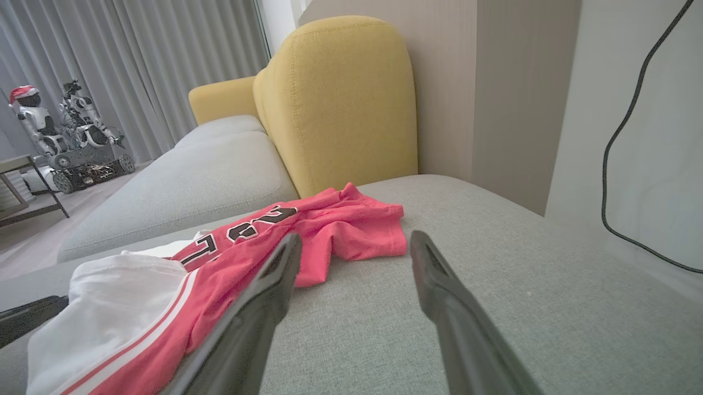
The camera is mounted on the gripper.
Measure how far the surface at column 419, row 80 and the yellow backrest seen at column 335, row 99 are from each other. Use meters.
roughly 0.21 m

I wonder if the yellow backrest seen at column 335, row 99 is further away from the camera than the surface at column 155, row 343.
yes

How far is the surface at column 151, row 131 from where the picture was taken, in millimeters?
The surface at column 151, row 131 sits about 3110 mm away.

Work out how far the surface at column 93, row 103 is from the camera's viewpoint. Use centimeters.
It's roughly 254 cm from the lens.

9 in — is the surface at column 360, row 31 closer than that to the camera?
no

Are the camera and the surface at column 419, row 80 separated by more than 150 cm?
no

